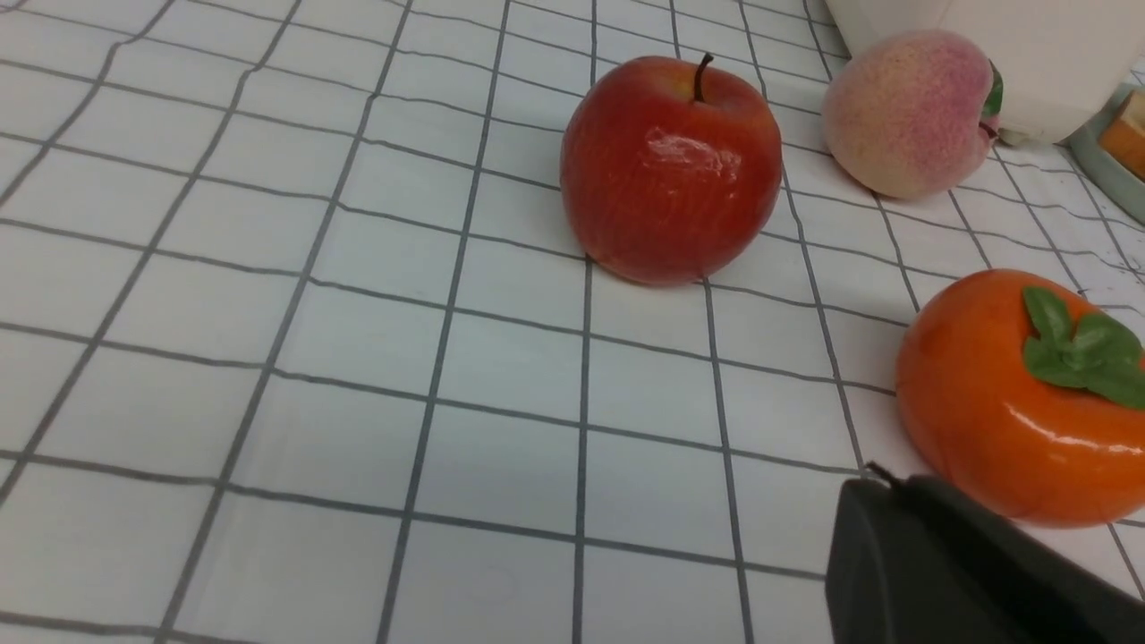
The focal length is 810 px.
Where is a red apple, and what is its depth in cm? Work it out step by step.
Location: (670, 171)
Edge pixels: (666, 57), (676, 285)
Apparent span = sqrt((676 - 666)**2 + (285 - 57)**2) = 228 px
Real span ~ 7.7 cm
Distance from the camera = focal length * real span / apparent span = 810 * 7.7 / 228 = 27.4 cm
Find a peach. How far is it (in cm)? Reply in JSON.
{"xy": [908, 111], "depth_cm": 34.7}
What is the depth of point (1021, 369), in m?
0.232
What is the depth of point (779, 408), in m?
0.273
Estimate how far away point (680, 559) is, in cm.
22.6
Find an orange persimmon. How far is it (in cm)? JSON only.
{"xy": [1011, 403], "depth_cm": 22.9}
